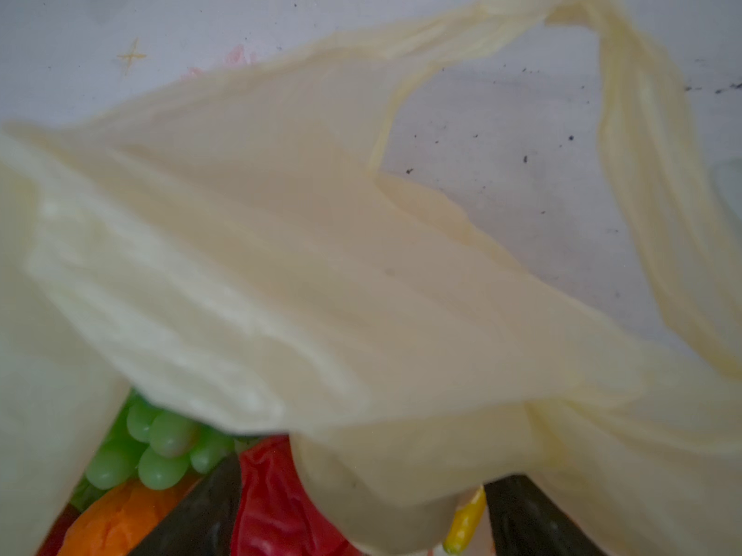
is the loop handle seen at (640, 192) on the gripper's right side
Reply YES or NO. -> YES
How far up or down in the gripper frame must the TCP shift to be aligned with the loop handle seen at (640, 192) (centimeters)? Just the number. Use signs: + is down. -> -6.2
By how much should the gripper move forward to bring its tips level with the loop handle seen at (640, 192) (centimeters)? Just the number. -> 8.4
